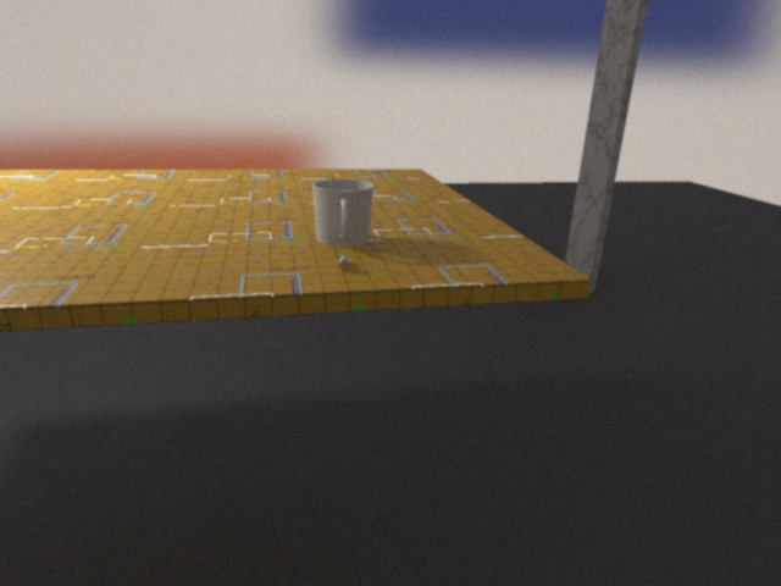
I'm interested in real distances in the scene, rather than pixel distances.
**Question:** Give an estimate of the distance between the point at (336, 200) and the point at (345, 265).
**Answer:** 13 cm

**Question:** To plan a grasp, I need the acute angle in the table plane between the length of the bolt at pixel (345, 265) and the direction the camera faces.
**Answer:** 14 degrees

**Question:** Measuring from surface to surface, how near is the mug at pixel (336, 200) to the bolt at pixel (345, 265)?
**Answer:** 4 cm

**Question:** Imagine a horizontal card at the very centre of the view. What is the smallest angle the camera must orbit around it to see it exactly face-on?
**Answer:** 68 degrees

